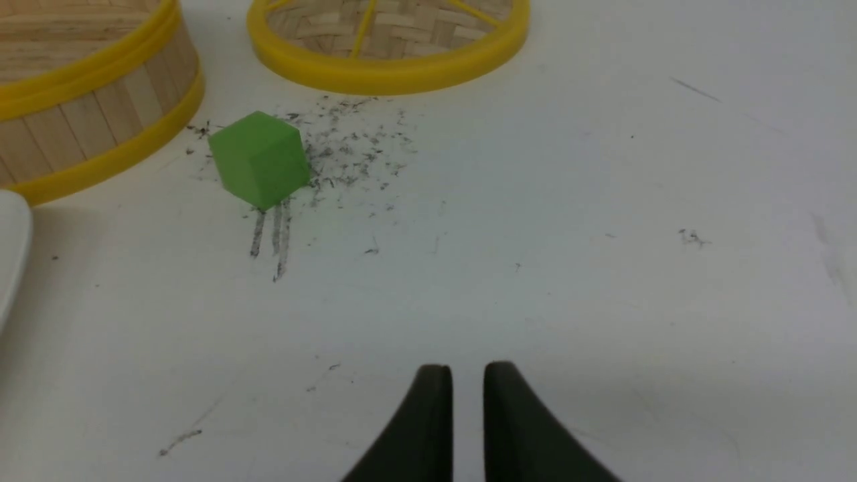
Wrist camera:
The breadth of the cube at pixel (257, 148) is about 0.049 m.
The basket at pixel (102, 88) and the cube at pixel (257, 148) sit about 0.096 m from each other.
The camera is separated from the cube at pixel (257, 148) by 0.306 m.
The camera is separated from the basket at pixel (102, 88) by 0.324 m.
